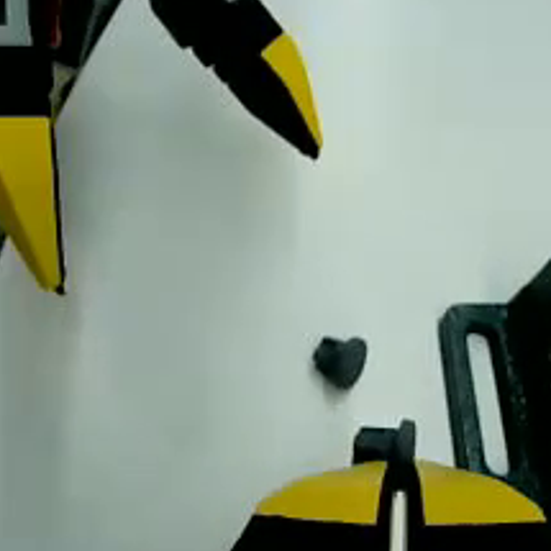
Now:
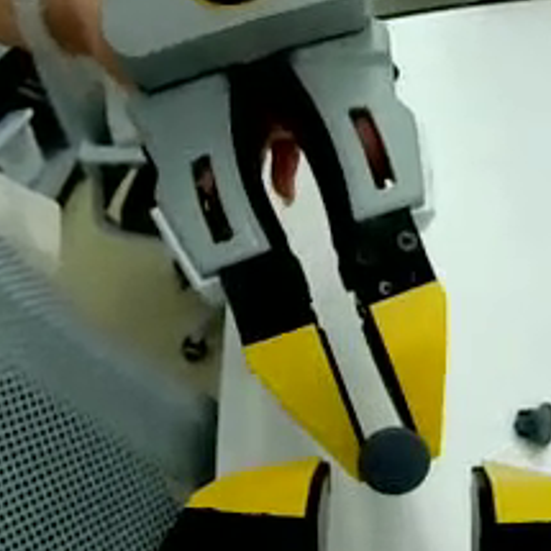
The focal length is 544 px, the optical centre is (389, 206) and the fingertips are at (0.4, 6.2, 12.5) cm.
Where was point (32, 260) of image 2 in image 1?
out of view
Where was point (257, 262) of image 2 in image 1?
[16, 51]
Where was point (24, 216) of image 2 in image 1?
out of view
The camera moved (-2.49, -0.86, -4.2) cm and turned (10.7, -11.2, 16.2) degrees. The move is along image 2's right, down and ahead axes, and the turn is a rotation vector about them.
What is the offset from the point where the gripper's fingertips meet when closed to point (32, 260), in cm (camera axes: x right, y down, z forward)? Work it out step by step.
Same point in image 1: out of view, so can't triangulate
Estimated depth ~ 20.6 cm
Right of the camera ~ -16.1 cm
Down from the camera ~ 2.4 cm
From the fingertips = (right, down, depth) - fingertips = (-16.1, 2.4, 20.6) - (0.4, 6.2, 12.5) = (-16.5, -3.8, 8.1) cm
Would closing now pinch that exact spot? no
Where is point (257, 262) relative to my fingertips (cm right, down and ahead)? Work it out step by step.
Same point in image 1: (16, 51)
Lens distortion: too large to triangulate
Estimated depth ~ 14.0 cm
Right of the camera = (x - centre x) * depth / focal length = (257 - 389) * 14.0 / 544 = -3.4 cm
Down from the camera = (y - centre y) * depth / focal length = (262 - 206) * 14.0 / 544 = 1.4 cm
From the fingertips = (right, down, depth) - fingertips = (-3.4, 1.4, 14.0) - (0.4, 6.2, 12.5) = (-3.8, -4.8, 1.5) cm
Would closing now pinch that exact spot? no
